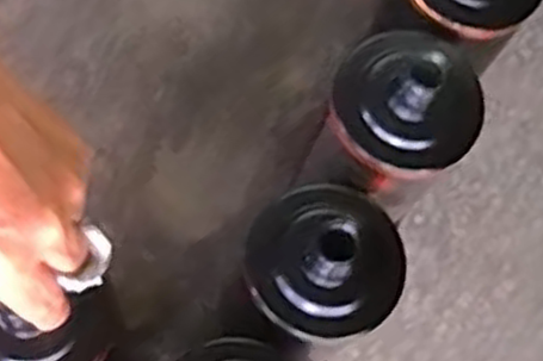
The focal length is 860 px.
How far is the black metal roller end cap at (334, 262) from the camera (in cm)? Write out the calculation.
Opposite edges: (242, 262), (405, 262)
Physical size ~ 7.9 cm
Apparent size = 405 - 242 = 163 px
Depth = focal length * physical size / apparent size = 860 * 7.9 / 163 = 41.7 cm
